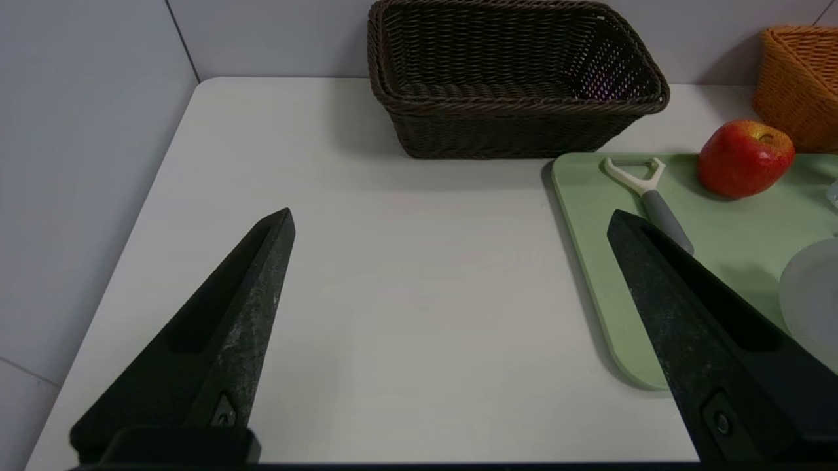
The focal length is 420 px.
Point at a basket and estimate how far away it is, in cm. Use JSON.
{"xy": [513, 79], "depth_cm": 56.0}
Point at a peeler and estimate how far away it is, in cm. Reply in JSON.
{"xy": [644, 187], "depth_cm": 45.2}
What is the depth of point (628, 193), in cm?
46.1
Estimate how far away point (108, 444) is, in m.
0.060
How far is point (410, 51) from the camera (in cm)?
52.5
